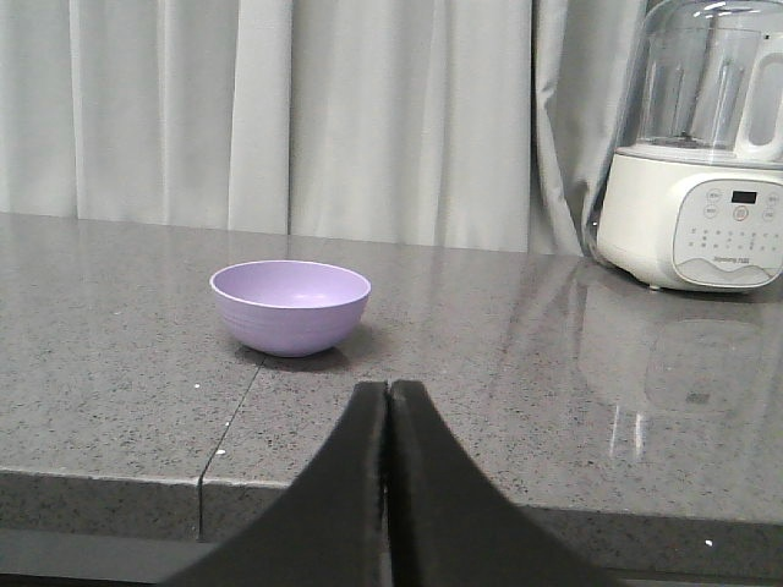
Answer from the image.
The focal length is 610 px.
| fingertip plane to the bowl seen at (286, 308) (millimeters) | 317 |
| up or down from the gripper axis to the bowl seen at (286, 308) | down |
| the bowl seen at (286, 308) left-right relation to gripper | left |
